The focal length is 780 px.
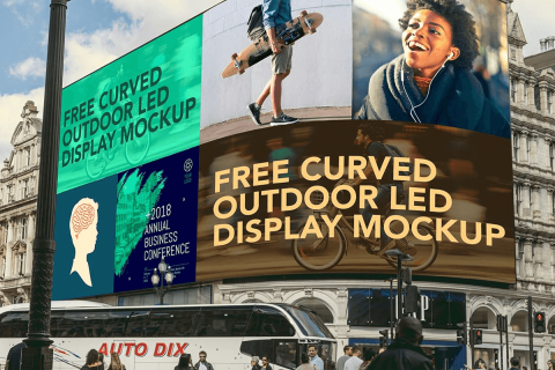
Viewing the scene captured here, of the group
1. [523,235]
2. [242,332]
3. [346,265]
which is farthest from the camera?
[523,235]

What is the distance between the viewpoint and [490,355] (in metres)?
44.3

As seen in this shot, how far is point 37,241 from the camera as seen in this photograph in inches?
350

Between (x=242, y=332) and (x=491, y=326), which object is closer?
(x=242, y=332)

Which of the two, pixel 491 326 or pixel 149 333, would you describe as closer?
pixel 149 333

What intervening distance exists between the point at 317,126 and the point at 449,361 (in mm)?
14322

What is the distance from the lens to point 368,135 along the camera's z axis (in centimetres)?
4021

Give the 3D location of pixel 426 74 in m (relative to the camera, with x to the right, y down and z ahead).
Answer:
(7.64, -5.66, 41.02)

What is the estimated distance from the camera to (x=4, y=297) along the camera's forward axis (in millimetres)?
64357

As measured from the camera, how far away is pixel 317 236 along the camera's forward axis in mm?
39784

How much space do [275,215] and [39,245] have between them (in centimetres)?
3167

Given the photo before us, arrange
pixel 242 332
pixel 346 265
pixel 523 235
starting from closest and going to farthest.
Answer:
pixel 242 332
pixel 346 265
pixel 523 235

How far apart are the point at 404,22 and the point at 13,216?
3912 cm

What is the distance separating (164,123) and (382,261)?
54.4 feet

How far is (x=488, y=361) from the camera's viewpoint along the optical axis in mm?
43911

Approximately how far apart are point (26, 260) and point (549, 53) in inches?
1740

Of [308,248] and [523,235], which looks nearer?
[308,248]

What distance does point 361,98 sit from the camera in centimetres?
4053

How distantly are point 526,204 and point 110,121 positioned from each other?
27.3 meters

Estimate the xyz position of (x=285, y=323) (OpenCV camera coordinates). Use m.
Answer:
(0.27, 4.90, 27.53)

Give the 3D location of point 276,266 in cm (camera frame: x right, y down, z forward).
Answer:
(-3, 419, 4005)

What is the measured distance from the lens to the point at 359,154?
131 feet

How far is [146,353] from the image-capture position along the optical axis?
30358mm
